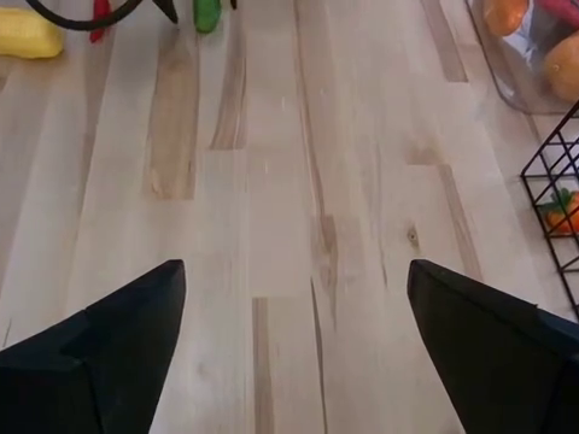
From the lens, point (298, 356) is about 26.6 centimeters away.
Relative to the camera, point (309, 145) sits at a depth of 34.4 centimeters.
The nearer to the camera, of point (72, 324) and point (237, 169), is point (72, 324).
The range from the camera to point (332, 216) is 31.6 centimeters.
